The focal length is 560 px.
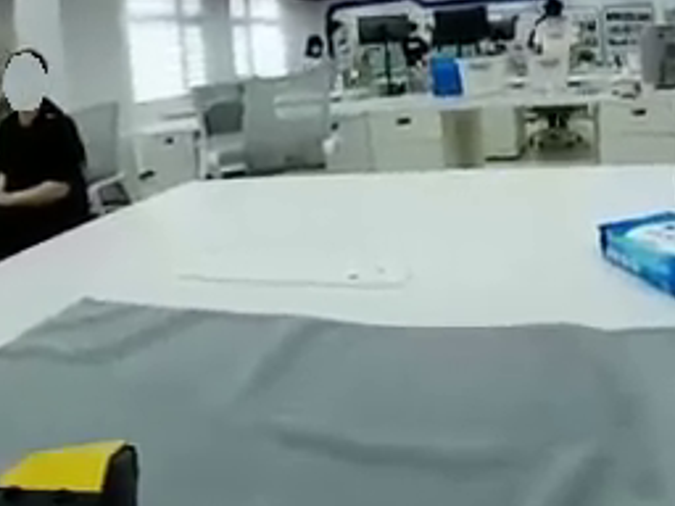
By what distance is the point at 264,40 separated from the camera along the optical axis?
574.5cm

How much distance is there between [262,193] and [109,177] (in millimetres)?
1519

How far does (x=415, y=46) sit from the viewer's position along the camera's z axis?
538.1 centimetres

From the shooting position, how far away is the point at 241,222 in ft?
3.088

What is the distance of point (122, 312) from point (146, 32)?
18.585ft

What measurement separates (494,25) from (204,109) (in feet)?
11.066

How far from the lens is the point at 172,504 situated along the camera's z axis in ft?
0.989

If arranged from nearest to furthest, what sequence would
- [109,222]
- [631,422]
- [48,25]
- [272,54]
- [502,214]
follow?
[631,422], [502,214], [109,222], [48,25], [272,54]

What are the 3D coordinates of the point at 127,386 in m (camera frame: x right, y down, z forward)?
(-0.182, 0.115, 0.447)

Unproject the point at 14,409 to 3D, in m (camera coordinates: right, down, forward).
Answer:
(-0.284, 0.140, 0.414)

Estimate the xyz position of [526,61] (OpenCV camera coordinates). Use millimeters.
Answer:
(1157, -1188, 3171)

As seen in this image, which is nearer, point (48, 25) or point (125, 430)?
point (125, 430)

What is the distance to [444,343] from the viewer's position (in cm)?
45.5

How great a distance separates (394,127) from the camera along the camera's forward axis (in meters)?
2.751

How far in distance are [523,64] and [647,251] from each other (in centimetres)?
308.2

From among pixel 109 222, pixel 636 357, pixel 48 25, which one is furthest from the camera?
pixel 48 25

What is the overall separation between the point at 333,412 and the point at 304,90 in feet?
7.985

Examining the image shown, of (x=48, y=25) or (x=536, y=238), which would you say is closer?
(x=536, y=238)

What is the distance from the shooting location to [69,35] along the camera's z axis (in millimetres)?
3732

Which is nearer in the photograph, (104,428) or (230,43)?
(104,428)

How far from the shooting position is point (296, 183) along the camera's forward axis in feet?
3.999

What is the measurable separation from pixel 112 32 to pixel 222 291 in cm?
438.5

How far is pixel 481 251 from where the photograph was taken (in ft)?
2.152
